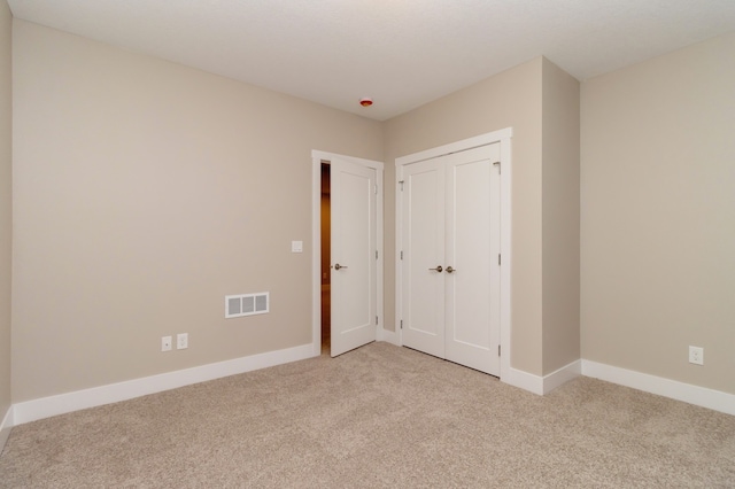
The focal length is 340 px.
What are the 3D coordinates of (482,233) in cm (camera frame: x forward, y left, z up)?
(321, -108, 10)

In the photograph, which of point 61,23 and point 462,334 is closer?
point 61,23

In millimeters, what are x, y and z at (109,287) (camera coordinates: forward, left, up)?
(2596, 1955, -327)

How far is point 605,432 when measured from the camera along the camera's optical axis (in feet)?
7.18

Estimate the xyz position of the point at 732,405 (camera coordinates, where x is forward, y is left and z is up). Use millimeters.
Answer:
(2420, -2577, -1140)

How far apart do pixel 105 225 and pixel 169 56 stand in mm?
1446

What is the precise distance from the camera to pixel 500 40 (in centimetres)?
253

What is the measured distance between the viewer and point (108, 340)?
259 centimetres

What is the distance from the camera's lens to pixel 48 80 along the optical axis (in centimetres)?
239

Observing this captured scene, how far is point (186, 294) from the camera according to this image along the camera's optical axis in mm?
2928

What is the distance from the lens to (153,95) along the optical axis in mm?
2777

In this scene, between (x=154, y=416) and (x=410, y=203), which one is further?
(x=410, y=203)

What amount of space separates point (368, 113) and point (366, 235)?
1.43 m

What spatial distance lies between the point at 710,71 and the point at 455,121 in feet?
6.17

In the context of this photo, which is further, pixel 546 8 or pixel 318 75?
pixel 318 75

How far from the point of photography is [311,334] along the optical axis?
12.0 feet

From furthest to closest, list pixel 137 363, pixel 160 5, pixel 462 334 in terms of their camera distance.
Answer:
pixel 462 334
pixel 137 363
pixel 160 5

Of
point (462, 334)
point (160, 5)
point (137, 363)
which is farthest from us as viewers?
point (462, 334)

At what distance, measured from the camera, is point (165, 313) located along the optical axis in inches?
111

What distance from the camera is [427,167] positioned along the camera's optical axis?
3721 millimetres

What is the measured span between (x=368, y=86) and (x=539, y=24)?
1500mm

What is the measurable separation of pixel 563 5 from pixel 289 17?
1.75 meters

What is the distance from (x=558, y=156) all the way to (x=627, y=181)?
62cm
